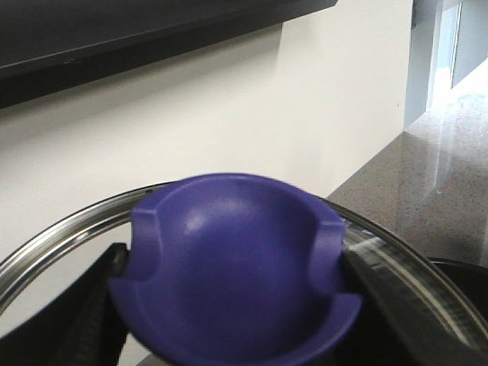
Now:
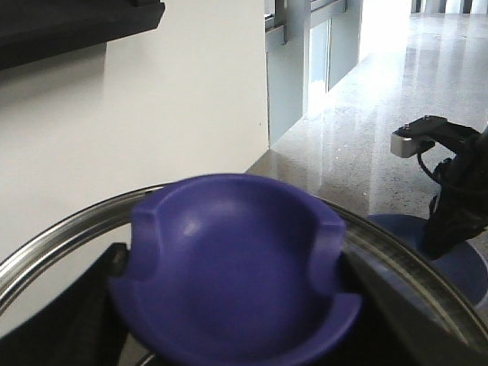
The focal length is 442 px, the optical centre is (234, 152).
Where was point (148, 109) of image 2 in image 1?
[308, 83]
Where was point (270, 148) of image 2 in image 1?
[404, 131]
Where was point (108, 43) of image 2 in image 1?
[287, 21]
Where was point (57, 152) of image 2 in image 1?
[240, 115]
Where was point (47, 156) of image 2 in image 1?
[234, 117]
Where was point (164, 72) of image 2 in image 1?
[323, 49]
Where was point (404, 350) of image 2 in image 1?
on the gripper
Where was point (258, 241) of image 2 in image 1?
moved
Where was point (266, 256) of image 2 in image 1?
moved
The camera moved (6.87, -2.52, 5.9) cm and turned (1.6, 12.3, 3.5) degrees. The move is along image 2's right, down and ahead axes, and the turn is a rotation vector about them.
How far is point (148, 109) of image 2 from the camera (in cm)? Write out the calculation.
Match in image 1: (308, 83)
Lens distortion: small
With the camera's turn undone = (308, 83) rotated by (-1.6, -12.3, -3.5) degrees = (208, 95)
Parallax in x = 208 - 148 = 60 px
Pixels from centre = 208 - 234 = -26 px
Depth = (focal length × move right - pixels from centre × move ahead) / parallax = (442 × 6.87 - (-26) × 5.9) / 60 = (3036.54 - (-153.4)) / 60 = 3189.94 / 60 = 53.2 cm
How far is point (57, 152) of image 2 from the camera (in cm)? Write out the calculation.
Match in image 1: (240, 115)
Lens distortion: small
With the camera's turn undone = (240, 115) rotated by (-1.6, -12.3, -3.5) degrees = (142, 129)
Parallax in x = 142 - 57 = 85 px
Pixels from centre = 142 - 234 = -92 px
Depth = (focal length × move right - pixels from centre × move ahead) / parallax = (442 × 6.87 - (-92) × 5.9) / 85 = (3036.54 - (-542.8)) / 85 = 3579.34 / 85 = 42.1 cm
